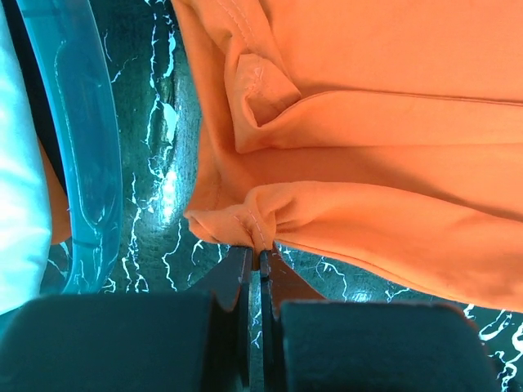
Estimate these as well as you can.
**Question:** Looking at this photo, what's the depth of the orange shirt near 343,163? Tell me briefly.
**Answer:** It's roughly 22.0 cm from the lens.

**Question:** What's the distance from my viewpoint to the spot at pixel 14,331? Tell me briefly.
**Answer:** 3.2 cm from the camera.

**Question:** Estimate the camera's range to the spot at pixel 22,185. Tell me briefly.
**Answer:** The camera is 18.3 cm from the spot at pixel 22,185.

**Question:** From the camera's viewpoint, is the spot at pixel 497,324 closer in than the spot at pixel 43,153?
**Answer:** nope

**Question:** Check which of the spot at pixel 145,115 and the spot at pixel 315,187 is farther from the camera. Tell me briefly.
**Answer:** The spot at pixel 145,115 is the more distant one.

